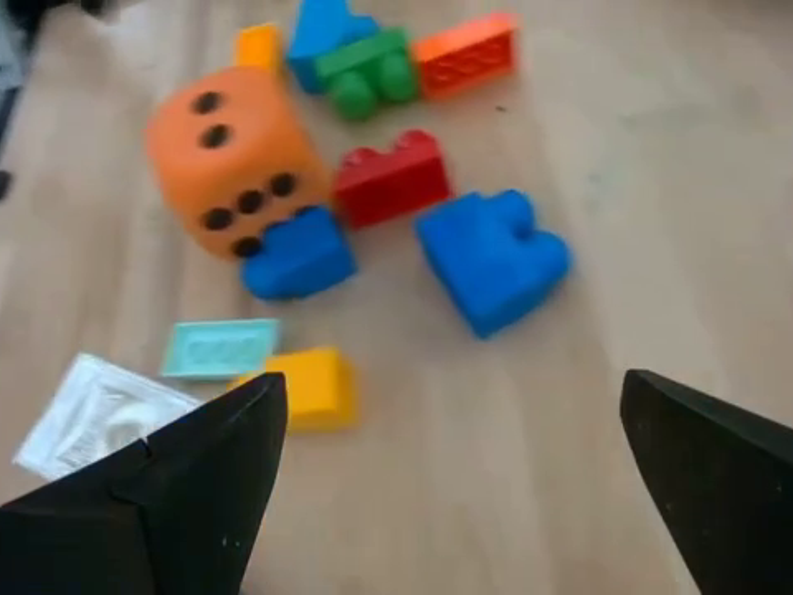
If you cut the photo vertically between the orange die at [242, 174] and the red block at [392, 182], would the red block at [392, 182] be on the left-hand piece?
No.
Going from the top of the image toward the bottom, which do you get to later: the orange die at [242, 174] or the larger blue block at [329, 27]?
The orange die.
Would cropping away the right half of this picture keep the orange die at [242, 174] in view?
Yes.
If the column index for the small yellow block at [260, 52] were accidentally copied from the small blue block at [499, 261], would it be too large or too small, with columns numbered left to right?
Too large.
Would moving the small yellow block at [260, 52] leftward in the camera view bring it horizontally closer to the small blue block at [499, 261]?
No.
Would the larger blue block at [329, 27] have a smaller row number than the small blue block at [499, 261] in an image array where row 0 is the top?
Yes.
